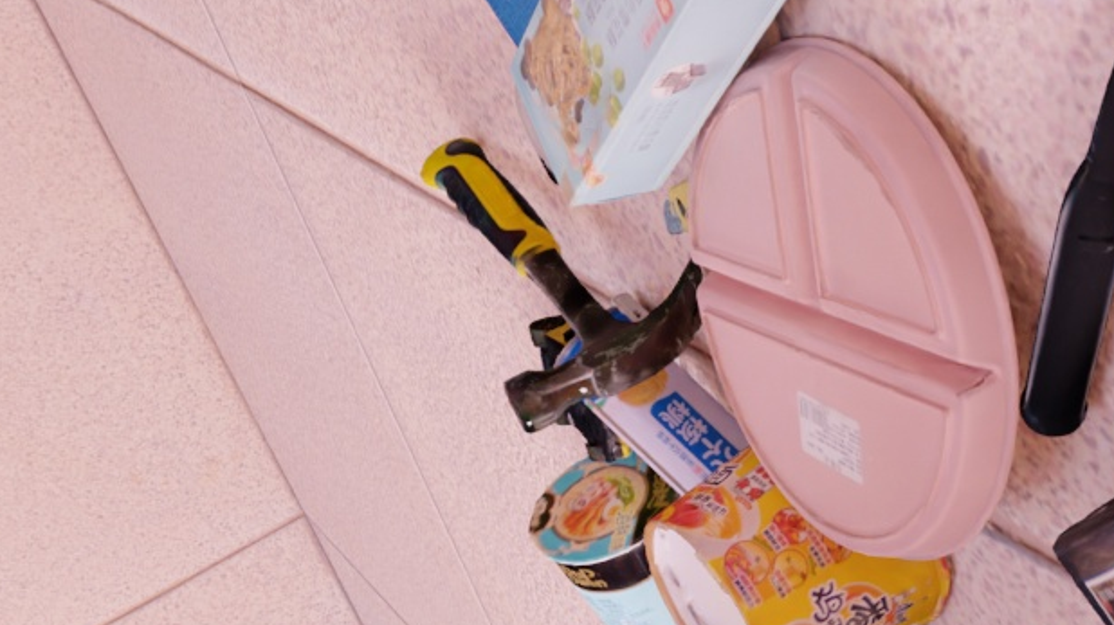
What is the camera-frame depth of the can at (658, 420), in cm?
94.1
